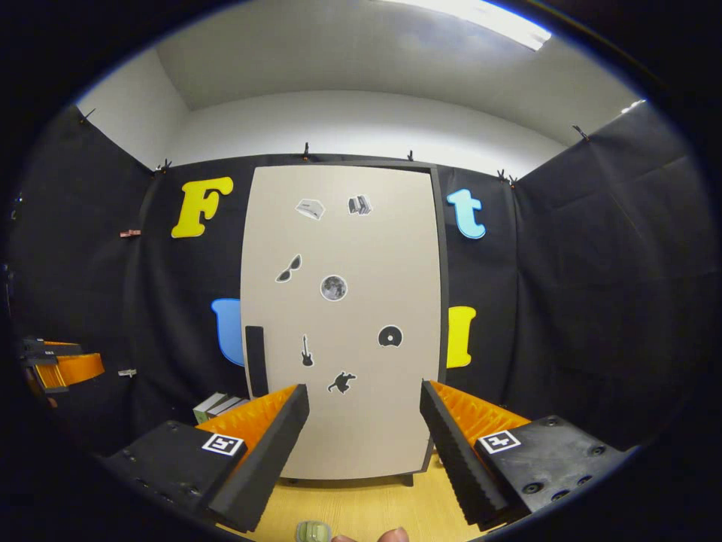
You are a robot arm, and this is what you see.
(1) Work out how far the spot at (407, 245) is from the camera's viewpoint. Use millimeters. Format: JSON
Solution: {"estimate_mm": 437}
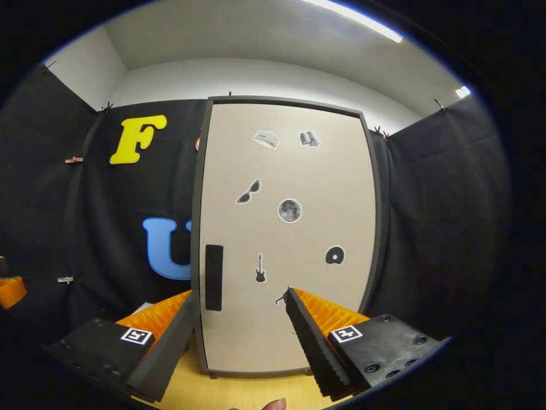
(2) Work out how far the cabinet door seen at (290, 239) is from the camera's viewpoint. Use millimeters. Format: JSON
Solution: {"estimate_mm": 325}
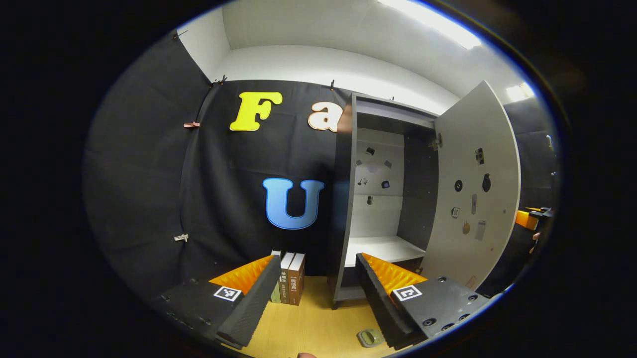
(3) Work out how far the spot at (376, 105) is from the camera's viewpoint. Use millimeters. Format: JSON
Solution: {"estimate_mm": 482}
